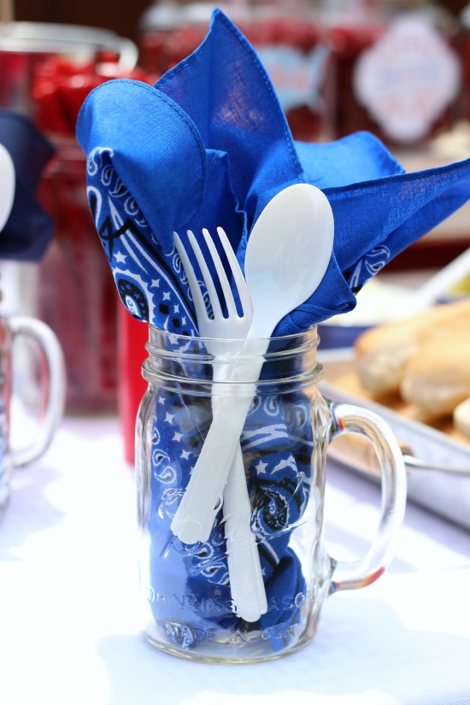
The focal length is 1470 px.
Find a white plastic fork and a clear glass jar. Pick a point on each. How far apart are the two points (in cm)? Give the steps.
White plastic fork: pixel (223, 371), depth ≈ 60.1 cm
Clear glass jar: pixel (272, 493), depth ≈ 60.7 cm
Gap across the image ≈ 5.4 cm
Depth gap = 60.7 − 60.1 = 0.6 cm
Distance = √(gap across the image² + depth gap²) = √(5.4² + 0.6²) = 5.4 cm
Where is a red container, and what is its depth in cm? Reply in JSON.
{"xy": [79, 286], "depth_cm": 94.6}
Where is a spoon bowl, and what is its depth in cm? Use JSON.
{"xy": [287, 254], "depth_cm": 59.1}
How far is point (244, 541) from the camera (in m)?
0.601
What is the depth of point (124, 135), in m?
0.570
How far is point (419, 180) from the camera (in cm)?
62.0
